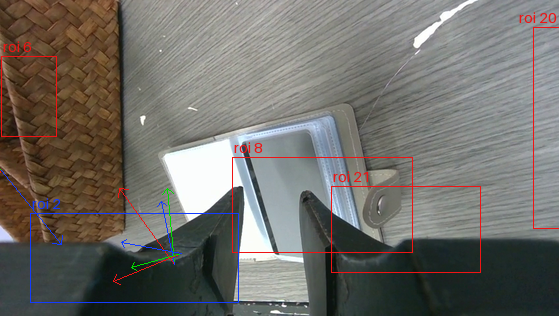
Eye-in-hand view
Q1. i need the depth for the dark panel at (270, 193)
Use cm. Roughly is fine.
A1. 19cm

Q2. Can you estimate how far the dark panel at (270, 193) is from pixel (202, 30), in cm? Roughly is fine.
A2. 12cm

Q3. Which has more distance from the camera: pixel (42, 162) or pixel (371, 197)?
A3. pixel (42, 162)

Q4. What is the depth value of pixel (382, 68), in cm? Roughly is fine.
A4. 15cm

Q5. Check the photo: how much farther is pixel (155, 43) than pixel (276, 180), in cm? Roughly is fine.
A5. 3cm

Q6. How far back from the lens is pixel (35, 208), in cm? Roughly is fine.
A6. 34cm

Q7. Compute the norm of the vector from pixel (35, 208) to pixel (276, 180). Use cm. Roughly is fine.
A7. 33cm

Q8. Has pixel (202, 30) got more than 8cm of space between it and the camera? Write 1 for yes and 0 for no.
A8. 1

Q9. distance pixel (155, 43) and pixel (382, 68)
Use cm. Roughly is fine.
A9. 17cm

